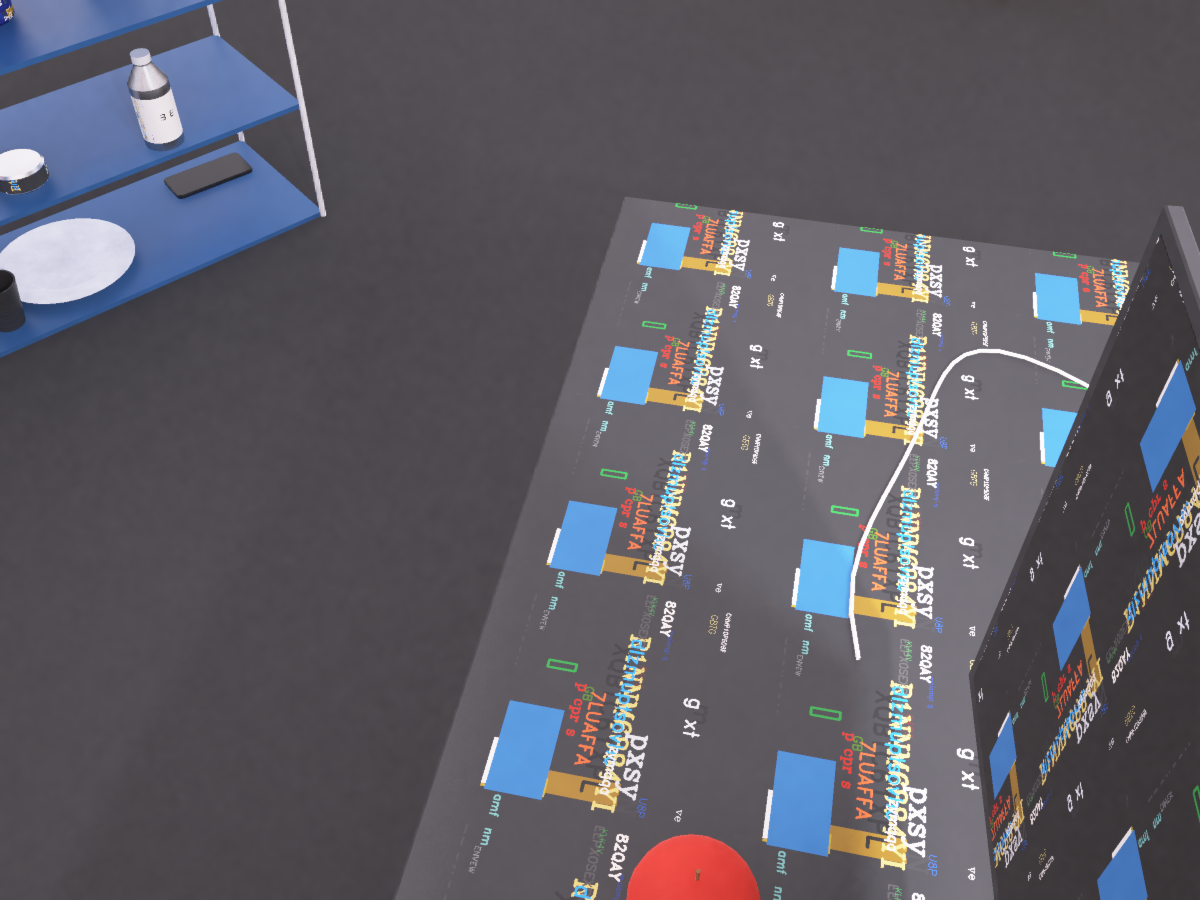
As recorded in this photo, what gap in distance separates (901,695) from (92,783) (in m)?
1.096

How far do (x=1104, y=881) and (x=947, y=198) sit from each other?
2.019 metres

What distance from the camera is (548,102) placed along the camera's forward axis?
258.9 centimetres

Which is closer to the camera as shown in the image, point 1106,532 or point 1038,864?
point 1106,532

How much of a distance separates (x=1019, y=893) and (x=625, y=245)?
0.743 metres

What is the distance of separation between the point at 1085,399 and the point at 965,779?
33.2 centimetres

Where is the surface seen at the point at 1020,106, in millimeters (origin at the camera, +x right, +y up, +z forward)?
(890, 727, 2589)

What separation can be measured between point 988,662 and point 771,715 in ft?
0.571

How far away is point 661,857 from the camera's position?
709mm

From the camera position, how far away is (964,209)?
234.0 centimetres

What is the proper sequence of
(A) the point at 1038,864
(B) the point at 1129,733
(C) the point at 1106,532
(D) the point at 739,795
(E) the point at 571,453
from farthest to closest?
(E) the point at 571,453 → (D) the point at 739,795 → (A) the point at 1038,864 → (C) the point at 1106,532 → (B) the point at 1129,733

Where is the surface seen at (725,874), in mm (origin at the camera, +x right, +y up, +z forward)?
(72, -242, 698)

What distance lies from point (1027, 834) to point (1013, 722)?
0.064 m

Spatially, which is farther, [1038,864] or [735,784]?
[735,784]

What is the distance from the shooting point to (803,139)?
8.200 feet

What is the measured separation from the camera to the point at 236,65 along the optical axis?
7.300ft

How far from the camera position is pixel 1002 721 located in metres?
0.688

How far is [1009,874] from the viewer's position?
0.651 m

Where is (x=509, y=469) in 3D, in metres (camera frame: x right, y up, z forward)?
(-0.139, -0.030, 1.878)

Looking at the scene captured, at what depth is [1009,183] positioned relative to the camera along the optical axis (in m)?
2.399

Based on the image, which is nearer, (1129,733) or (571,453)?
(1129,733)

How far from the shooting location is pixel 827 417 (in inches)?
41.17

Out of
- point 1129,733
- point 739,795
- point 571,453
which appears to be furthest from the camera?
point 571,453
